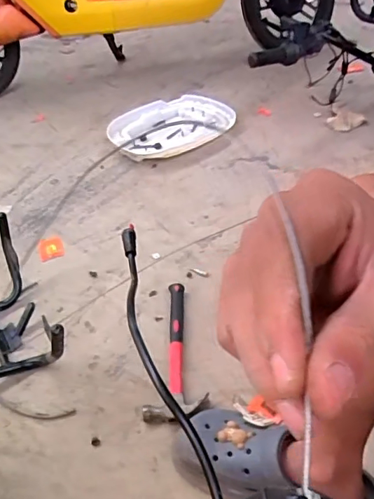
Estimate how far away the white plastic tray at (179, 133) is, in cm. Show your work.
Opposite edges: (116, 146), (227, 105)
True size ≈ 34.1 cm
Size in pixels = √((227 - 116)² + (146 - 105)²) = 118 px
Focal length ≈ 490 px
Distance = focal length × true size / size in pixels = 490 × 34.1 / 118 = 141.6 cm
